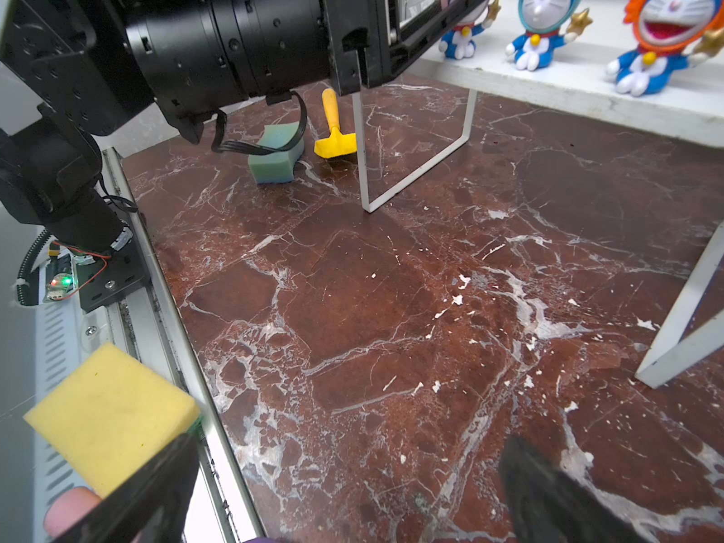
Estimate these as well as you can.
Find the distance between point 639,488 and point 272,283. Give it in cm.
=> About 31.2 centimetres
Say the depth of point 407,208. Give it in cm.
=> About 37.5 centimetres
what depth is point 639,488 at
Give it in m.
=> About 0.194 metres
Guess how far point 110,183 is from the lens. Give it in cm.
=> About 48.7 centimetres
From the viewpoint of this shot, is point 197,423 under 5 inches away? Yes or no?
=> No
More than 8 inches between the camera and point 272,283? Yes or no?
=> Yes
